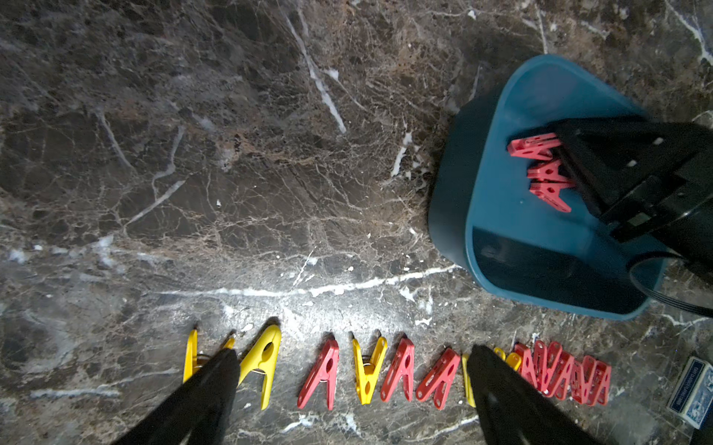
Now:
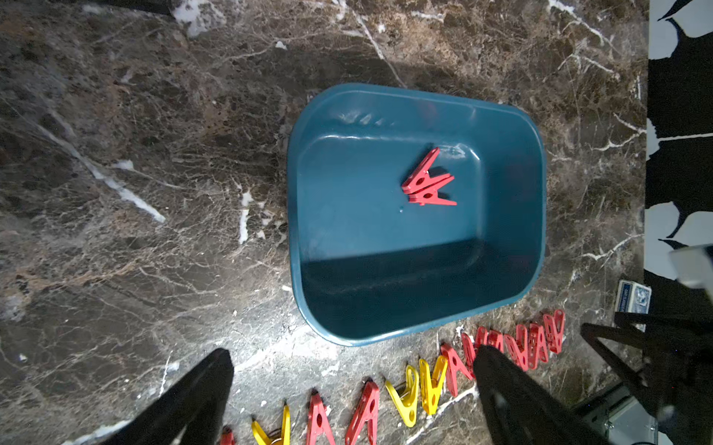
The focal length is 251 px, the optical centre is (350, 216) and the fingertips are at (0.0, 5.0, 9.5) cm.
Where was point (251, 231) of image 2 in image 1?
[402, 168]
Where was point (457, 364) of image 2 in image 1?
[528, 366]
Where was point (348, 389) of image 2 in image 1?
[431, 347]
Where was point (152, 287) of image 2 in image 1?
[319, 185]
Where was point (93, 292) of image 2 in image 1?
[279, 170]
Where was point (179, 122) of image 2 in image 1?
[380, 53]
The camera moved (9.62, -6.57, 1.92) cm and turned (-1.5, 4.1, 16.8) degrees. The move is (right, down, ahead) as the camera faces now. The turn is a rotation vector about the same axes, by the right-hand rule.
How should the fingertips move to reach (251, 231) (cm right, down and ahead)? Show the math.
Same point in image 1: (402, 168)
Lens distortion: small
Corrected for the turn = (402, 168) rotated by (1.5, -4.1, -16.8) degrees = (367, 151)
Parallax in x = 367 - 251 = 116 px
Pixels from centre = 367 - 350 = 17 px
Depth = (focal length × move right - pixels from centre × move ahead) / parallax = (251 × 9.62 - 17 × 1.92) / 116 = (2414.62 - 32.64) / 116 = 2381.98 / 116 = 20.5 cm
Right of the camera = (x - centre x) × depth / focal length = (251 - 350) × 20.5 / 251 = -8.1 cm
Down from the camera = (y - centre y) × depth / focal length = (231 - 216) × 20.5 / 251 = 1.2 cm
From the fingertips = (right, down, depth) - fingertips = (-8.1, 1.2, 20.5) - (0.0, 5.0, 9.5) = (-8.1, -3.8, 11.0) cm
If I closed now, would that point be between the fingertips? no
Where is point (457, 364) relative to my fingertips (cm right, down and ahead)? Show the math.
Same point in image 1: (528, 366)
Lens distortion: small
Corrected for the turn = (528, 366) rotated by (1.5, -4.1, -16.8) degrees = (532, 299)
Parallax in x = 532 - 457 = 75 px
Pixels from centre = 532 - 350 = 182 px
Depth = (focal length × move right - pixels from centre × move ahead) / parallax = (251 × 9.62 - 182 × 1.92) / 75 = (2414.62 - 349.44) / 75 = 2065.18 / 75 = 27.5 cm
Right of the camera ≈ 11.8 cm
Down from the camera ≈ 15.3 cm
From the fingertips = (right, down, depth) - fingertips = (11.8, 15.3, 27.5) - (0.0, 5.0, 9.5) = (11.8, 10.3, 18.0) cm
If I closed now, would that point be between the fingertips? no
